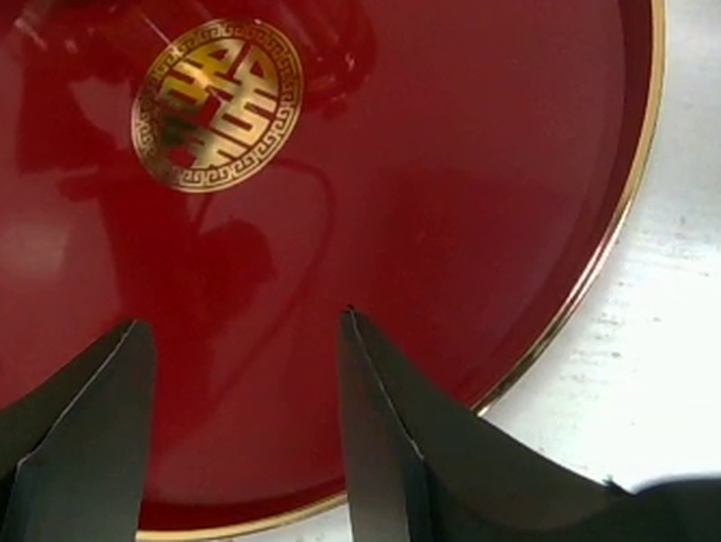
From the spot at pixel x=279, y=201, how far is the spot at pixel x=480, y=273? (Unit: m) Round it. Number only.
0.07
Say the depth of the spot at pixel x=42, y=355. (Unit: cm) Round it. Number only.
30
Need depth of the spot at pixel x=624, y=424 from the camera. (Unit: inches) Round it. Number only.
9
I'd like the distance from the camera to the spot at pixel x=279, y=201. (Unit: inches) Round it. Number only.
11
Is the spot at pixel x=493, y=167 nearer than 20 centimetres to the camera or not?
No
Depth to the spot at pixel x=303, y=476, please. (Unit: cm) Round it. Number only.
26
